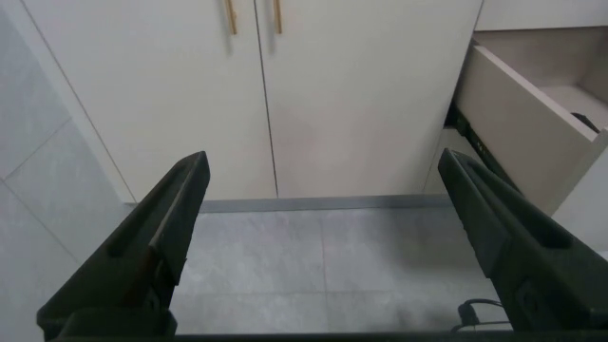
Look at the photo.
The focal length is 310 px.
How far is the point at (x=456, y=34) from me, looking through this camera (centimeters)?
58.7 centimeters.

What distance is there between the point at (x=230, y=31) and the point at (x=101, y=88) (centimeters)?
30.7 centimeters.

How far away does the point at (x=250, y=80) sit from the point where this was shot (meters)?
0.636 meters.

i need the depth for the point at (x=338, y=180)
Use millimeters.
846 millimeters.

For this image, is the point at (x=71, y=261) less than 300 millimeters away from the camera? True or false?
False.

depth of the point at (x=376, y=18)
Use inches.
22.1 inches.

